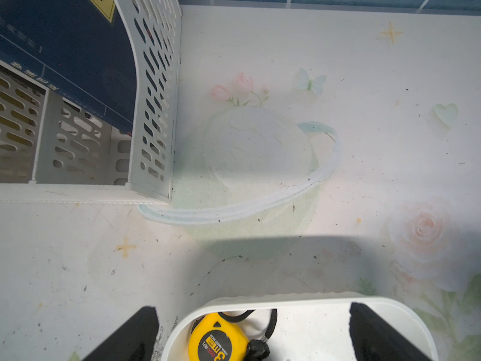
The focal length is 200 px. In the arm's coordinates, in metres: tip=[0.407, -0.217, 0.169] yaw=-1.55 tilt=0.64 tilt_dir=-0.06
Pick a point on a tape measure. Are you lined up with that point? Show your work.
Tape measure: at (220, 341)
Where the gripper would land if lowered vertically: (246, 260)
Error right in the picture ≈ -0.029 m
Error up in the picture ≈ -0.073 m
Picture right, in the arm's axes = (cos(yaw), sin(yaw)) = (cos(-1.55), sin(-1.55)) = (0.021, -1.000)
Picture up, in the arm's axes = (-sin(yaw), cos(yaw)) = (1.000, 0.021)
Move = error right × picture right + error up × picture up = -0.029 × (0.021, -1.000) + (-0.073) × (1.000, 0.021) = (-0.074, 0.027) m
New position = tip + move = (0.407, -0.217) + (-0.074, 0.027) = (0.333, -0.190) m
Length of the move = √((-0.074)² + 0.027²) = 0.079 m
Lined up (within 0.02 m)? 0.079 ≥ 0.02, so no
